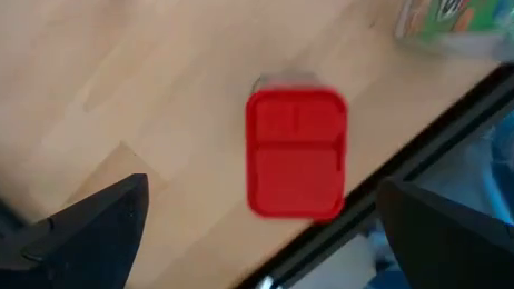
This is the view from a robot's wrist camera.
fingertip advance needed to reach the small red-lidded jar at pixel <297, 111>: 63 mm.
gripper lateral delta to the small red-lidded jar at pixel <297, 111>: 22 mm to the right.
